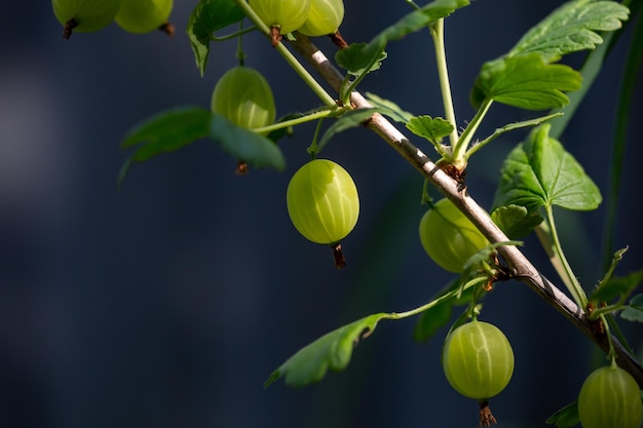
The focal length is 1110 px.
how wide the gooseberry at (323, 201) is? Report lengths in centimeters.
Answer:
1.6 centimeters
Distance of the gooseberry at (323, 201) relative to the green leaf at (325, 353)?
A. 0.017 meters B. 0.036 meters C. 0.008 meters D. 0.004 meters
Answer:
B
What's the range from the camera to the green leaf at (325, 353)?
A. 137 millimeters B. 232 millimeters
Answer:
B
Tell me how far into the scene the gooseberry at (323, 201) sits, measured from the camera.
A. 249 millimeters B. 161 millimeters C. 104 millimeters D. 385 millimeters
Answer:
A
